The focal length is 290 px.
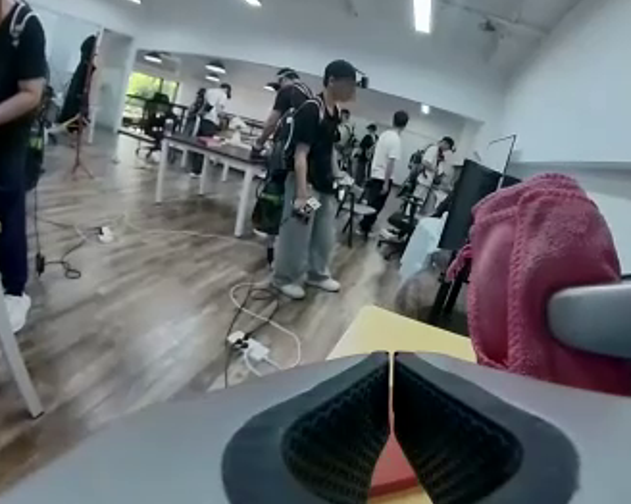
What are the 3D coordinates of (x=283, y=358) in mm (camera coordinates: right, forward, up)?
(-182, 1594, -577)

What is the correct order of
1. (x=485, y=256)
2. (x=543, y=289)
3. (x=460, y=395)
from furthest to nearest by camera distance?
(x=485, y=256)
(x=543, y=289)
(x=460, y=395)

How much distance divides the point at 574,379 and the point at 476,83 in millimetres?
5082

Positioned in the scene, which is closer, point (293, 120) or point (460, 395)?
point (460, 395)

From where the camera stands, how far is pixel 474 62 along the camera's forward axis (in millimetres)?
3538

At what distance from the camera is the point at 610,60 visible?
98.4 centimetres

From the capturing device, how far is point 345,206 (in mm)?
3469

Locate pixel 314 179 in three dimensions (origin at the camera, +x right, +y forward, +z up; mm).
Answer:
(-16, 1888, 471)

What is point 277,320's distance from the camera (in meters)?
1.889

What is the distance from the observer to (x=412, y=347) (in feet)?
2.259

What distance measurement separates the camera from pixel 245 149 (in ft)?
10.176

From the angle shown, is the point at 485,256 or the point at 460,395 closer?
the point at 460,395

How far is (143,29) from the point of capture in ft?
16.177

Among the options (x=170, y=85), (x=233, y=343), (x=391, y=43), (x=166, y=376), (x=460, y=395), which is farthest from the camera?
(x=170, y=85)

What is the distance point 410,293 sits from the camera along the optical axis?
2.580 m

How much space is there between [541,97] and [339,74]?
221.5 cm

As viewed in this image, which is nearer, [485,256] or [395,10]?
[485,256]

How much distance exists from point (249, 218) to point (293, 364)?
2.257 metres

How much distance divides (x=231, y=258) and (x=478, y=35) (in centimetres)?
427.7

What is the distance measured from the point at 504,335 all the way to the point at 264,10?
20.241ft

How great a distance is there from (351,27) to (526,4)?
304.0cm

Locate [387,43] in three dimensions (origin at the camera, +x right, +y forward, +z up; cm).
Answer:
(105.0, 394.4, 344.7)

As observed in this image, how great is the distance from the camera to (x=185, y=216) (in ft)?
10.038
